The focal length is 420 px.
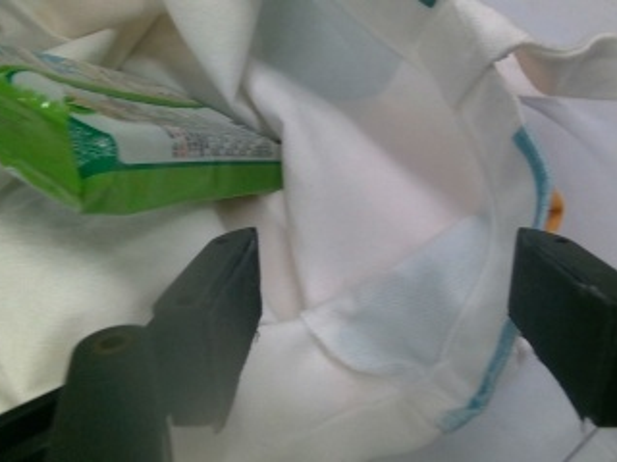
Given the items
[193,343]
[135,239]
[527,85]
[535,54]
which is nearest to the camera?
[193,343]

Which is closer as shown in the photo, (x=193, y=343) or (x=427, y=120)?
(x=193, y=343)

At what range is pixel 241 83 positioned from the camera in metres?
0.19

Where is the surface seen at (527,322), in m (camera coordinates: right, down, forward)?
(0.048, 0.020, 0.087)

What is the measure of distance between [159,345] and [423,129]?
0.14m

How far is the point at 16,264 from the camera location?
0.14m

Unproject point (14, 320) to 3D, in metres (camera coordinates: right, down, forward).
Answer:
(-0.089, 0.027, 0.135)

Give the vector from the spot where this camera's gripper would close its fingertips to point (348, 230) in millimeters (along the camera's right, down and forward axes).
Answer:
(-4, -7, 51)

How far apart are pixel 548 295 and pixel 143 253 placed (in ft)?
0.38

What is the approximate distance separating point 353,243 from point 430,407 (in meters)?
0.06

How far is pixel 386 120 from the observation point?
184 mm

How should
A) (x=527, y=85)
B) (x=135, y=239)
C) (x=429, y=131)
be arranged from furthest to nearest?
(x=527, y=85), (x=429, y=131), (x=135, y=239)

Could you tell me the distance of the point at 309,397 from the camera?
13.3cm

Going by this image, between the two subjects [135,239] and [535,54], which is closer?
[535,54]

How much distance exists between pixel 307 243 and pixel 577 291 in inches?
4.09

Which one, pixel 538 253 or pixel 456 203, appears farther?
pixel 456 203

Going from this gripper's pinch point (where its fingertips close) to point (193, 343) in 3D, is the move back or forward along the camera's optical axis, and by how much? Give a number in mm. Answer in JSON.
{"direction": "back", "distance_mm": 41}

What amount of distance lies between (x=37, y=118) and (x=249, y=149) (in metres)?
0.09

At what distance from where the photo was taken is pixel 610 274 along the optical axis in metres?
0.07

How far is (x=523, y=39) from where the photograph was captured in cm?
10.8

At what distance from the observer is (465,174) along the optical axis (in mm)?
162

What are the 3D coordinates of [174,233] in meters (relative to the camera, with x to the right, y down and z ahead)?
(-0.045, 0.001, 0.147)

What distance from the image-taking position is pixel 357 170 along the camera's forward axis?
0.580ft

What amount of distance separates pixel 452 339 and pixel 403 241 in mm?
45

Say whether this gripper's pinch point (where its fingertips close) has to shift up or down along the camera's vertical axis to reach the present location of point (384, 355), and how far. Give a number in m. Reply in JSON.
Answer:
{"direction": "down", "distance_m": 0.032}

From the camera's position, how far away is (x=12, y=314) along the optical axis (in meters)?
0.14

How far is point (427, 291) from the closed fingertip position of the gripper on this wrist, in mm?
33
